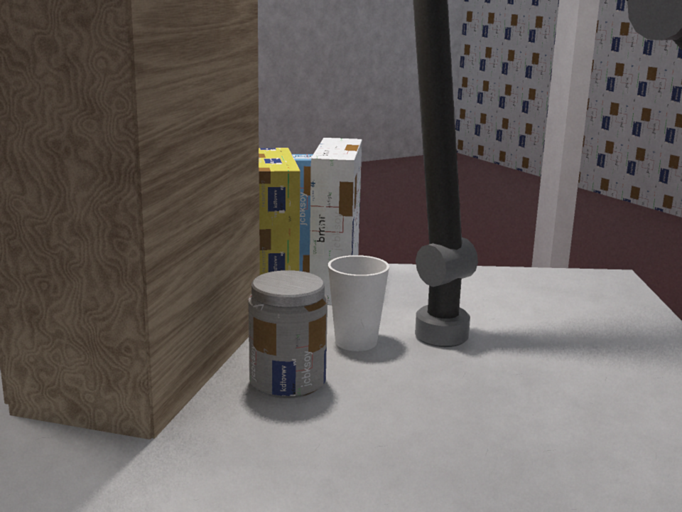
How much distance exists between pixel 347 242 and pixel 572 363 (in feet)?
1.121

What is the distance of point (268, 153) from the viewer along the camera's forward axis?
1.180m

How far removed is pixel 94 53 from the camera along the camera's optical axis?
0.725 meters

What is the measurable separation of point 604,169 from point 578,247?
1.048 meters

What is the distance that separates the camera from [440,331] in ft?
3.460

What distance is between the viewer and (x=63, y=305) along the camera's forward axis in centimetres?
81.5

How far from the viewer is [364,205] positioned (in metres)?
4.196

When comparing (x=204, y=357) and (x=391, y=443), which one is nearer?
(x=391, y=443)

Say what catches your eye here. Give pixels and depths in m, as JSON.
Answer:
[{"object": "cup", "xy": [357, 300], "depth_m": 1.017}]

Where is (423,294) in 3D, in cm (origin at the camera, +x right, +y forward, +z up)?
(12.4, 124.0, -5.8)

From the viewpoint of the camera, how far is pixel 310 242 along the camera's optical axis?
3.819ft

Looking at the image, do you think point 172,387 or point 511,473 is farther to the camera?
point 172,387

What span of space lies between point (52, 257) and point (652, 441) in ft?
2.072

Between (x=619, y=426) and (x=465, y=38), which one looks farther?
(x=465, y=38)

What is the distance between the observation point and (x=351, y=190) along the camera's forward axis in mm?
1135

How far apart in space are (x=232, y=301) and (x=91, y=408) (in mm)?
229

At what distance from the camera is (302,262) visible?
1.302 meters

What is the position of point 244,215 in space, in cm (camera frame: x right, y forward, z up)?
(-11.8, 102.0, 4.9)
